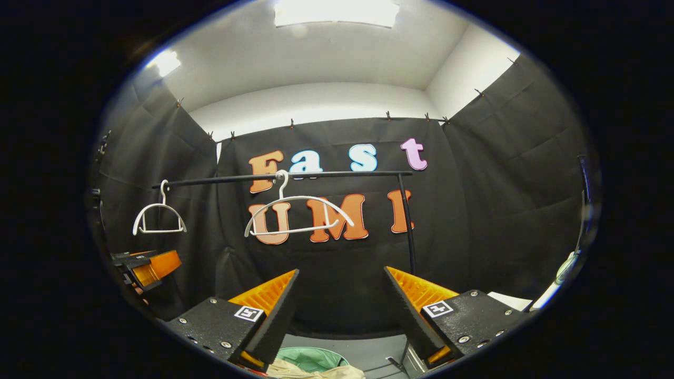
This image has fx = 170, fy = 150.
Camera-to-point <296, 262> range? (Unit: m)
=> 1.02
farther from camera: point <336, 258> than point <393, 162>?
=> no
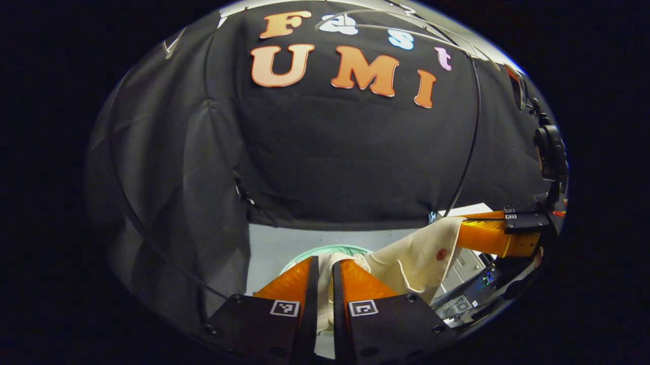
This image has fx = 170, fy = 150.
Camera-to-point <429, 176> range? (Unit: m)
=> 0.88
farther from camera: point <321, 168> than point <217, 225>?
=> yes
